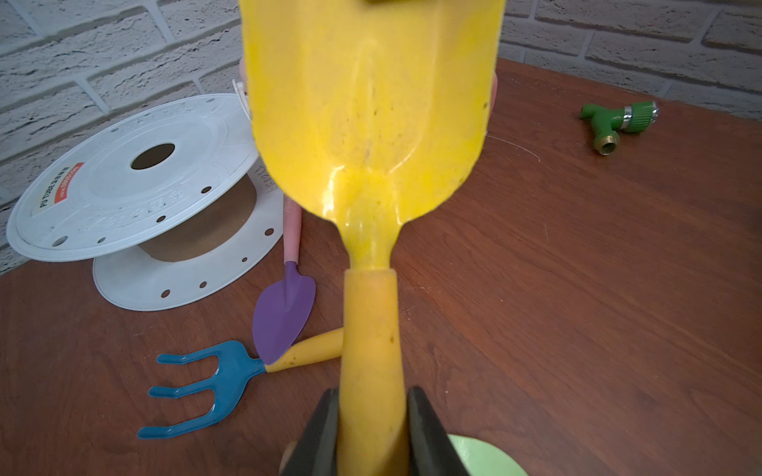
**Question:** If both were identical tools, which would look larger to this wrist camera, the yellow scoop near column 371, row 75 or the purple trowel near column 284, row 303?
**Answer:** the yellow scoop

**Question:** With the camera's leftward direction counted as positive, is the sideways correction the gripper needs to line up with the purple trowel near column 284, row 303 positive or negative?
**Answer:** positive

**Question:** Which of the purple trowel near column 284, row 303 or the yellow scoop near column 371, row 75 has the larger y coordinate if y increases upward in the image?
**Answer:** the yellow scoop

